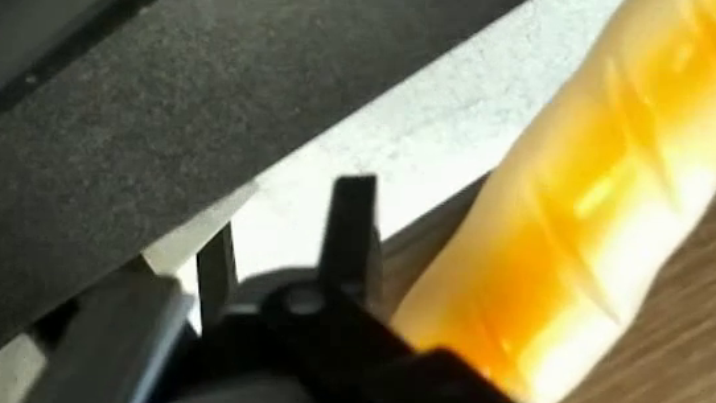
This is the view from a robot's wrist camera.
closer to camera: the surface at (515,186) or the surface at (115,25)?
The surface at (515,186).

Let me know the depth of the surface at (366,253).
134 mm.

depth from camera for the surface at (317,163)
184 mm.

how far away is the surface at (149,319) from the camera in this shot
115 mm.

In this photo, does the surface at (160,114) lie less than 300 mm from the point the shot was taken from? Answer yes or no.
Yes.

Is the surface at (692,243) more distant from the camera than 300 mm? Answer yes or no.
No.

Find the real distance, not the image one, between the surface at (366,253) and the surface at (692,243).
67 mm.

